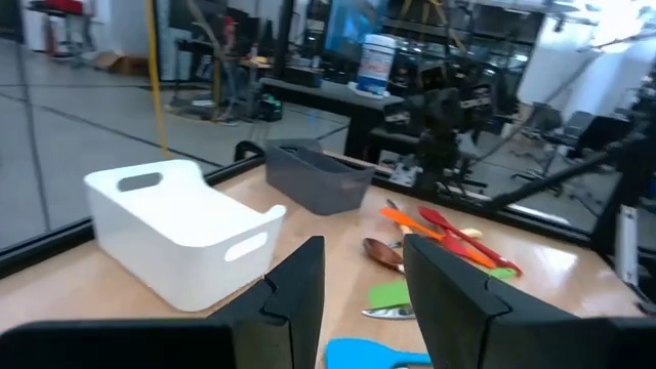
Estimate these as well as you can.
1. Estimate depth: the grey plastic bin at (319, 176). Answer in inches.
Depth: 21.4 in.
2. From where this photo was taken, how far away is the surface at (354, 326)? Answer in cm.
34.5 cm.
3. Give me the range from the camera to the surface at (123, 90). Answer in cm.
Looks like 490.9 cm.
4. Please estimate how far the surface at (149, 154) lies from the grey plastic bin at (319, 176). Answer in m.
roughly 2.838 m
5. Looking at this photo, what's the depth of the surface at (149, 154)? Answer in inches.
Depth: 113.8 in.
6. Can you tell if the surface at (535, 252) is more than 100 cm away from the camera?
No.
